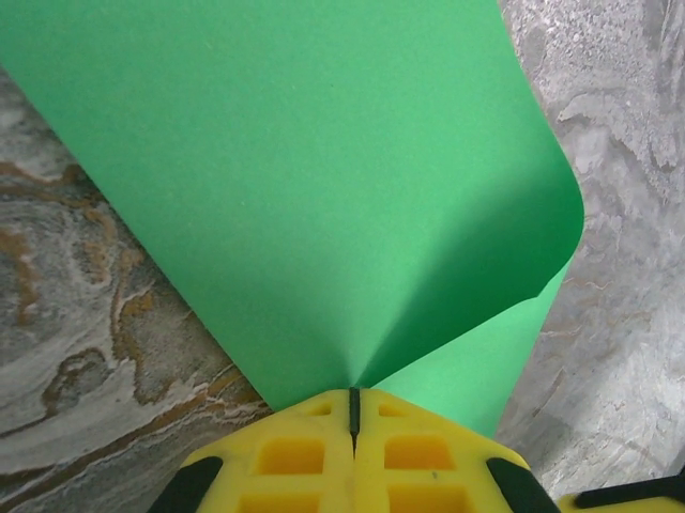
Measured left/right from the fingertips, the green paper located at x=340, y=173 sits 0.3 centimeters left.
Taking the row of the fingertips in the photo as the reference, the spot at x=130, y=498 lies below it.
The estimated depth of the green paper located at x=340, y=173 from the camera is 8.8 centimeters.
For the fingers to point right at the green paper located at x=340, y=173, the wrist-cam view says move up.
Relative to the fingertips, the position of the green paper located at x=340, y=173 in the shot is higher.
